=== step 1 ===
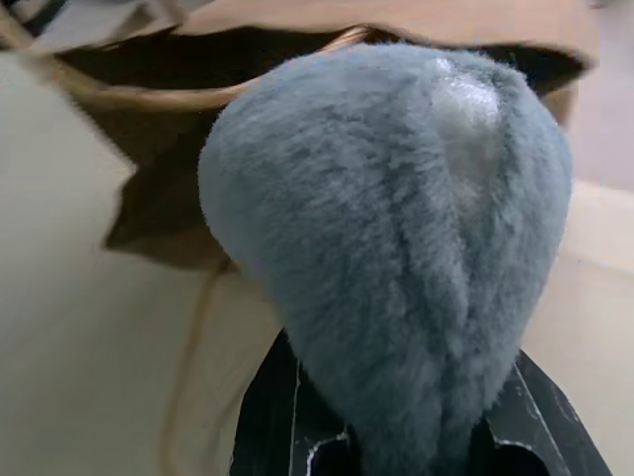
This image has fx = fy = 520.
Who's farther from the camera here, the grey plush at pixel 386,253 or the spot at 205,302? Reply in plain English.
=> It would be the spot at 205,302.
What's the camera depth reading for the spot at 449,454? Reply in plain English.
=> About 2.3 inches.
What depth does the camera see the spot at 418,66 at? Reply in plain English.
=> 2.5 inches from the camera.
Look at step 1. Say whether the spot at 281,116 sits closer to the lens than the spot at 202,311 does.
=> yes
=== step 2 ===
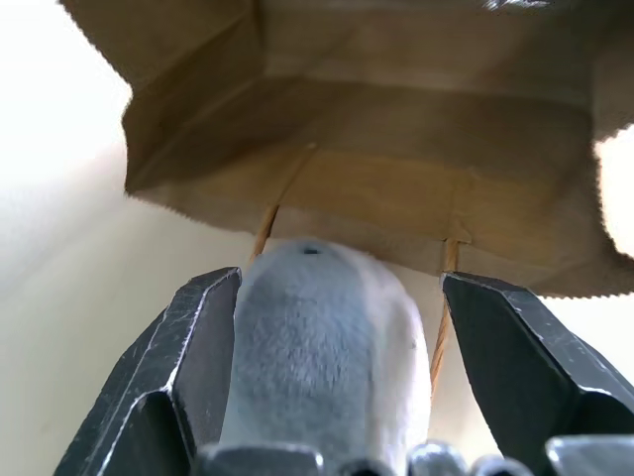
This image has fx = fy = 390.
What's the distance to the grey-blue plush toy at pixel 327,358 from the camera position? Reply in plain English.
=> Around 3.8 inches.
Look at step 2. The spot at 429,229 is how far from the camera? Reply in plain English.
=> Roughly 5.7 inches from the viewpoint.
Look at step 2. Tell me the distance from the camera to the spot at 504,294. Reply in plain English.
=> Approximately 2.9 inches.
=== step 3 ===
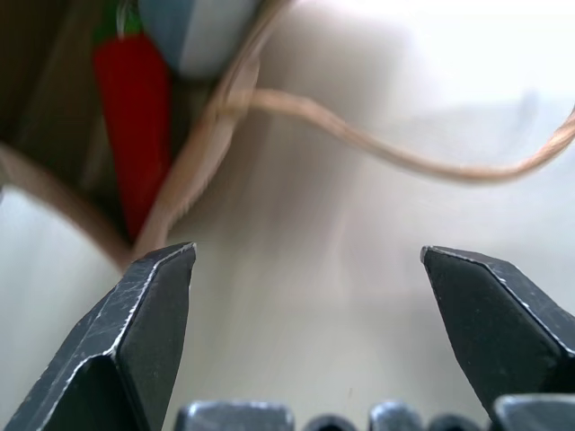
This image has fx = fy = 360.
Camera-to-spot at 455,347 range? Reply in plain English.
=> Maybe 3.4 inches.
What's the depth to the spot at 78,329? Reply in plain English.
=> The depth is 2.4 inches.
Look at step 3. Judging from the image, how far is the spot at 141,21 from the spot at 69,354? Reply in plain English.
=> Best guess: 5.7 inches.
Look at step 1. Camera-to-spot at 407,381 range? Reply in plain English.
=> Maybe 2.2 inches.
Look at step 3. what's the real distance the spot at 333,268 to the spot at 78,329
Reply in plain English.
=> I'd say 3.6 inches.
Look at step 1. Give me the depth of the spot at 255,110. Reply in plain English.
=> The spot at 255,110 sits about 2.6 inches away.
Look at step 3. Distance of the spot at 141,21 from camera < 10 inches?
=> yes
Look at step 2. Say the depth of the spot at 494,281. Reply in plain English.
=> The spot at 494,281 sits about 3.3 inches away.
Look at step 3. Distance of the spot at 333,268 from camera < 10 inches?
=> yes
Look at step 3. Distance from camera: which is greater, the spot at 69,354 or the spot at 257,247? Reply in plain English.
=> The spot at 257,247, by depth.
